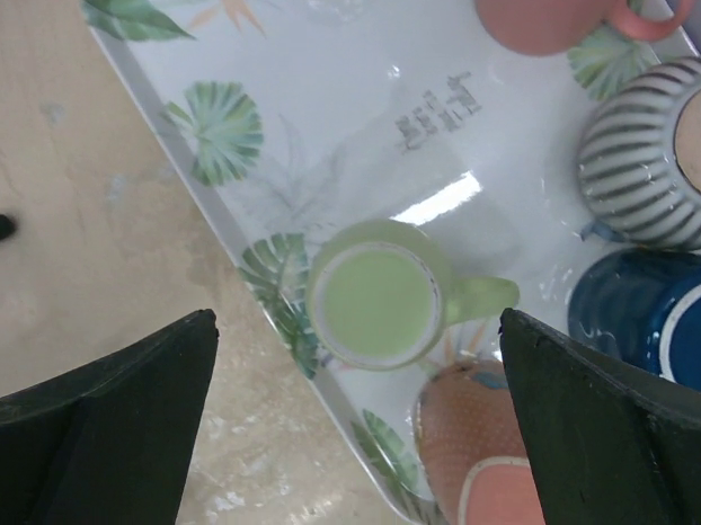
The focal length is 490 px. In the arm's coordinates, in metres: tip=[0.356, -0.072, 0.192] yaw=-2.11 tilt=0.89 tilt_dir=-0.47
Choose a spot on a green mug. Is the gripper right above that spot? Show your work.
Green mug: at (375, 305)
Going straight down, the gripper lands at: (368, 332)
Error right in the image ~ 0.004 m
Error up in the image ~ 0.011 m
Image right, in the arm's axes = (cos(yaw), sin(yaw)) = (cos(-2.11), sin(-2.11)) = (-0.513, -0.858)
Image up, in the arm's axes = (-sin(yaw), cos(yaw)) = (0.858, -0.513)
Move = error right * image right + error up * image up = 0.004 * (-0.513, -0.858) + 0.011 * (0.858, -0.513) = (0.007, -0.009) m
Goal = tip + move = (0.356, -0.072) + (0.007, -0.009) = (0.363, -0.081) m
Distance to move = sqrt(0.007**2 + (-0.009)**2) = 0.011 m
Lined up (within 0.02 m)? 0.011 < 0.02, so yes
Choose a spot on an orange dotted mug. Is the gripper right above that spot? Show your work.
Orange dotted mug: at (477, 435)
Going straight down, the gripper lands at: (368, 332)
Error right in the image ~ 0.050 m
Error up in the image ~ -0.050 m
Image right, in the arm's axes = (cos(yaw), sin(yaw)) = (cos(-2.11), sin(-2.11)) = (-0.513, -0.858)
Image up, in the arm's axes = (-sin(yaw), cos(yaw)) = (0.858, -0.513)
Move = error right * image right + error up * image up = 0.050 * (-0.513, -0.858) + (-0.050) * (0.858, -0.513) = (-0.069, -0.017) m
Goal = tip + move = (0.356, -0.072) + (-0.069, -0.017) = (0.287, -0.089) m
Distance to move = sqrt((-0.069)**2 + (-0.017)**2) = 0.071 m
Lined up (within 0.02 m)? 0.071 >= 0.02, so no
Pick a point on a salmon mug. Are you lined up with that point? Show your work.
Salmon mug: at (539, 7)
Going straight down, the gripper lands at: (368, 332)
Error right in the image ~ 0.089 m
Error up in the image ~ 0.171 m
Image right, in the arm's axes = (cos(yaw), sin(yaw)) = (cos(-2.11), sin(-2.11)) = (-0.513, -0.858)
Image up, in the arm's axes = (-sin(yaw), cos(yaw)) = (0.858, -0.513)
Move = error right * image right + error up * image up = 0.089 * (-0.513, -0.858) + 0.171 * (0.858, -0.513) = (0.101, -0.164) m
Goal = tip + move = (0.356, -0.072) + (0.101, -0.164) = (0.457, -0.236) m
Distance to move = sqrt(0.101**2 + (-0.164)**2) = 0.193 m
Lined up (within 0.02 m)? 0.193 >= 0.02, so no
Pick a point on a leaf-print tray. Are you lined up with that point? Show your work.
Leaf-print tray: at (212, 131)
Going straight down, the gripper lands at: (368, 332)
Error right in the image ~ -0.109 m
Error up in the image ~ 0.124 m
Image right, in the arm's axes = (cos(yaw), sin(yaw)) = (cos(-2.11), sin(-2.11)) = (-0.513, -0.858)
Image up, in the arm's axes = (-sin(yaw), cos(yaw)) = (0.858, -0.513)
Move = error right * image right + error up * image up = -0.109 * (-0.513, -0.858) + 0.124 * (0.858, -0.513) = (0.162, 0.030) m
Goal = tip + move = (0.356, -0.072) + (0.162, 0.030) = (0.518, -0.042) m
Distance to move = sqrt(0.162**2 + 0.030**2) = 0.165 m
Lined up (within 0.02 m)? 0.165 >= 0.02, so no
